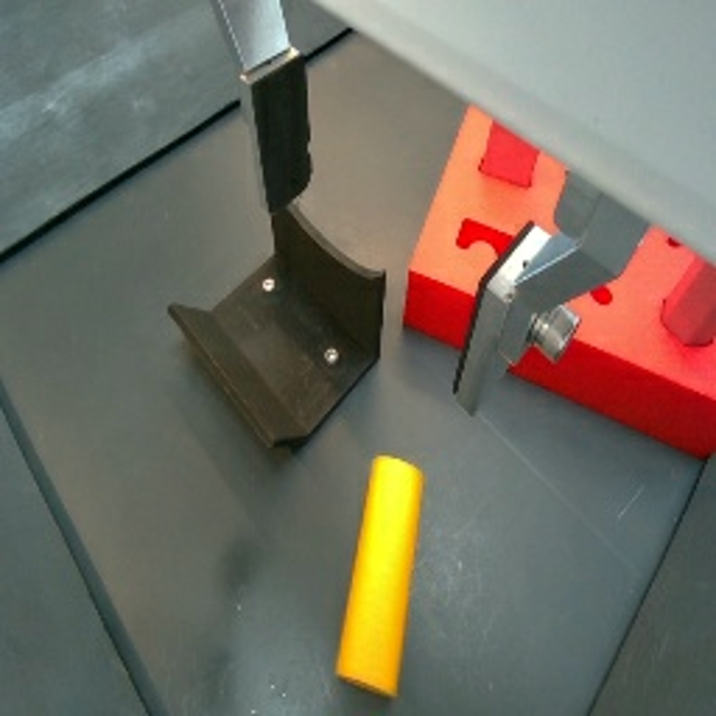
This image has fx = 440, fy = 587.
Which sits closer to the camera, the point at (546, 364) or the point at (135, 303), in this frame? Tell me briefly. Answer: The point at (546, 364) sits closer.
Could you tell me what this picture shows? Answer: A robot gripper's two metal fingers hover over a dark grey surface with a yellow cylinder, a black holder fastened by two screws, and a red block with cutouts.
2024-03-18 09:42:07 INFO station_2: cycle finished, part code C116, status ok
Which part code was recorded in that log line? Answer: C116
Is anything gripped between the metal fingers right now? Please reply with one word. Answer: Nothing
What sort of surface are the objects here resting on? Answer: A dark grey flat surface
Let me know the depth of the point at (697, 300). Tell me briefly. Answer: Its depth is about 273 mm.
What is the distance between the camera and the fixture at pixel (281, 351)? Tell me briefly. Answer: Somewhere near 339 mm.
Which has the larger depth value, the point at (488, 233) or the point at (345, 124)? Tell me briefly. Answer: The point at (345, 124) is the more distant one.
